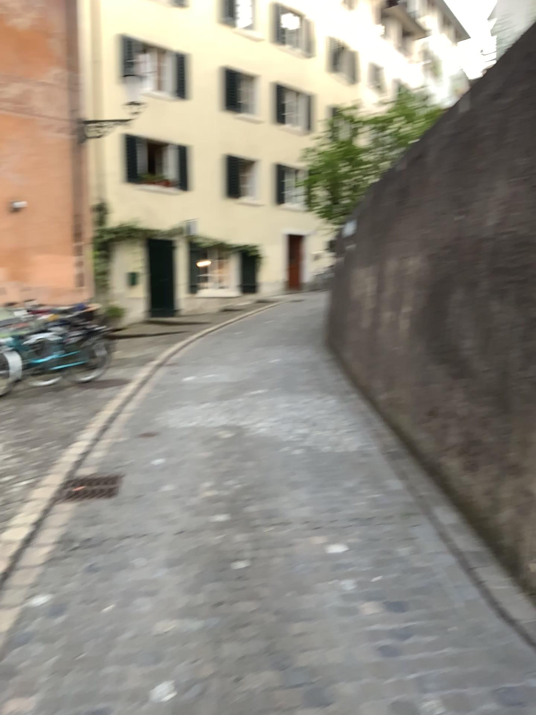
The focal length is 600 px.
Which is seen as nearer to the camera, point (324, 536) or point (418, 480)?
point (324, 536)

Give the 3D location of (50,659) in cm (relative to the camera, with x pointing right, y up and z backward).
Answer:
(-86, -119, -236)

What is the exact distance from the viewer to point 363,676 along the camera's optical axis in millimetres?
2232

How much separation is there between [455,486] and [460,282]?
1.25 metres

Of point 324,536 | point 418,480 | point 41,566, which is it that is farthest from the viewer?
point 418,480

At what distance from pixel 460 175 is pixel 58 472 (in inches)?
141

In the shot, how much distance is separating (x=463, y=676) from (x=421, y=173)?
3.83m

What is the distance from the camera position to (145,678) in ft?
7.31

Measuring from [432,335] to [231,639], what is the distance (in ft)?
8.40

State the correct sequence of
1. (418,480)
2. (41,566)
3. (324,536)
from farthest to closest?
(418,480)
(324,536)
(41,566)

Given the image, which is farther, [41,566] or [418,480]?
[418,480]

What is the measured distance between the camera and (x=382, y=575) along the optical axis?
2945mm

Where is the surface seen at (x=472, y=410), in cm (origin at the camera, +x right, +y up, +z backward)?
(116, -31, -343)

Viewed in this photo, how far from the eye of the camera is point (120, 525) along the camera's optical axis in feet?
11.8

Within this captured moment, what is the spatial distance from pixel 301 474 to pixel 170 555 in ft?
4.71

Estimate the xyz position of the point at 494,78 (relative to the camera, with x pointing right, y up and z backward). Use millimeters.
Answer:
(1322, 1628, -3529)

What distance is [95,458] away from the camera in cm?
488

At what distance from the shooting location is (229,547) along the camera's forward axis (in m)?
3.27

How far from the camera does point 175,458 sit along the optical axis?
4.83 m

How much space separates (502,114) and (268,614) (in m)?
2.89

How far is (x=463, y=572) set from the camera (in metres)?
2.92

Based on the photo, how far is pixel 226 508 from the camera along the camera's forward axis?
381 cm
